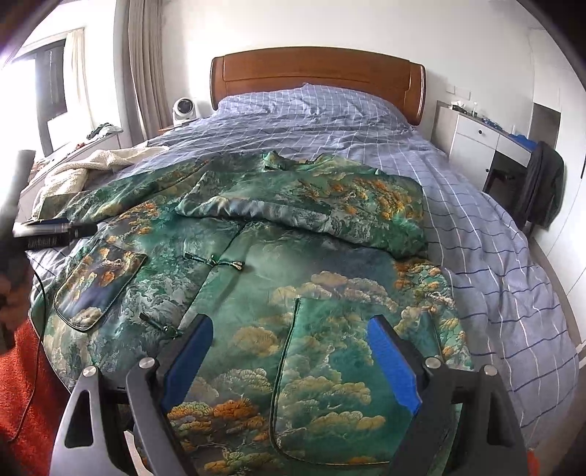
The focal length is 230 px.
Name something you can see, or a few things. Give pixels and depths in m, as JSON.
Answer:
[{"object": "bed", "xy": [476, 205], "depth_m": 0.385}]

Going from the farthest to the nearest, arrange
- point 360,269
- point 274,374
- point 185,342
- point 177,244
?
point 177,244 > point 360,269 > point 274,374 > point 185,342

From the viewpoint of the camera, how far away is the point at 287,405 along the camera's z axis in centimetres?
12.9

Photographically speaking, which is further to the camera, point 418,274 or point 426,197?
point 426,197

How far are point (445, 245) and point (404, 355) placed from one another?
315 millimetres

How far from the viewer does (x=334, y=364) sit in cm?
15.1

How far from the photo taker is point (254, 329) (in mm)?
177

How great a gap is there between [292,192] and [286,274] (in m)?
0.151

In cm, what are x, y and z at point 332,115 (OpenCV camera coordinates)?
(25.6, -83.2, 116.4)

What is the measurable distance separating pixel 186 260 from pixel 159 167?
46.1 cm

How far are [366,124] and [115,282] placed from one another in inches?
51.60

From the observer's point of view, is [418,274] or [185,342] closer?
[185,342]

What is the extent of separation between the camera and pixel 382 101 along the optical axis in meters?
1.208

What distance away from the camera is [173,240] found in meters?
0.271

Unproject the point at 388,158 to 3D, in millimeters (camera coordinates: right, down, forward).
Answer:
(303, -293, 603)

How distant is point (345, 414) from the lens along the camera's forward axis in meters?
0.121

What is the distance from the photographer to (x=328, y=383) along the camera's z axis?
14.0 cm

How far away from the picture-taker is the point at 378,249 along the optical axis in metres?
0.254
